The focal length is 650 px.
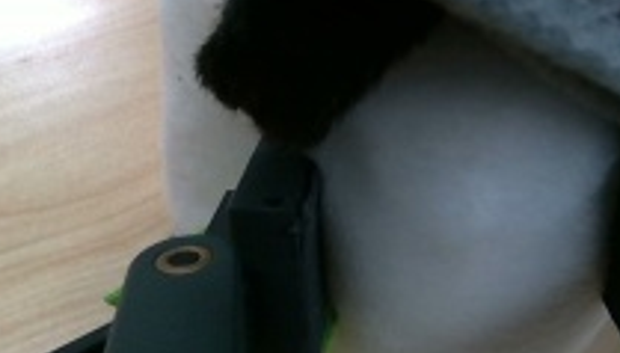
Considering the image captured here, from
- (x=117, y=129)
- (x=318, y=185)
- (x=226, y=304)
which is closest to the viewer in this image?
(x=226, y=304)

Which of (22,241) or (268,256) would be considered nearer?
(268,256)

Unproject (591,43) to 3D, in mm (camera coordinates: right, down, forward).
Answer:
(34, -16, 74)

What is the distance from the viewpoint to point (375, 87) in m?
0.082

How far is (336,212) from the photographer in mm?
92

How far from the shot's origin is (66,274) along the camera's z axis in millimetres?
175

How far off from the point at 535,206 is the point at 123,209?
133mm

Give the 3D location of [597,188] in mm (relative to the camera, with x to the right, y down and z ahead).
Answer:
(39, 2, 84)

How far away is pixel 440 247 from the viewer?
8.5 centimetres

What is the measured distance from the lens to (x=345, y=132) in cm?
8.7

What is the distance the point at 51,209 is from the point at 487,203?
0.139 metres

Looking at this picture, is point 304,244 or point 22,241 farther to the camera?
point 22,241

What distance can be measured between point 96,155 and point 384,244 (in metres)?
0.132

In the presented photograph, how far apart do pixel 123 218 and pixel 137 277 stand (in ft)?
0.384

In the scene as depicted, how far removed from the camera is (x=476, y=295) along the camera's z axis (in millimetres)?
88

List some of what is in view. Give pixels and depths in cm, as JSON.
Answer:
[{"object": "toy", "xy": [461, 235], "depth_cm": 8.4}]

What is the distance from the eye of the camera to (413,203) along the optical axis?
84mm

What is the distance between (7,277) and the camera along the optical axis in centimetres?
17.2
